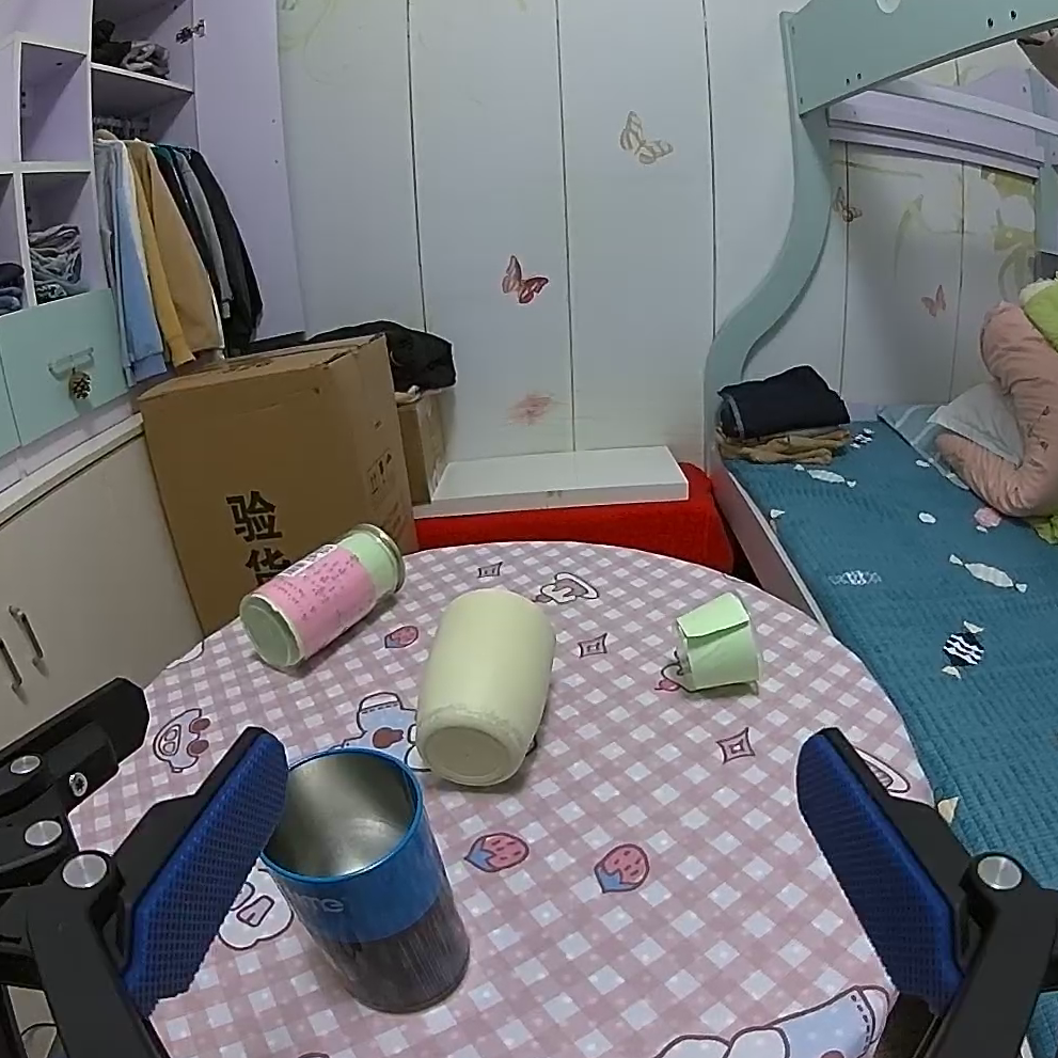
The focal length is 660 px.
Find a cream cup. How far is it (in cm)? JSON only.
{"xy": [485, 684], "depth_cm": 35.2}
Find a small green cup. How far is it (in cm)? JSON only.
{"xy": [720, 652], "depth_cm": 40.2}
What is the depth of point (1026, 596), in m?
0.95
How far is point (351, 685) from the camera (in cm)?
46.7
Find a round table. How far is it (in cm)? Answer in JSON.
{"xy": [650, 930], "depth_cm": 27.1}
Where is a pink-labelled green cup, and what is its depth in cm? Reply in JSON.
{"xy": [319, 604], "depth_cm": 48.0}
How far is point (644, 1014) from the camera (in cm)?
23.1
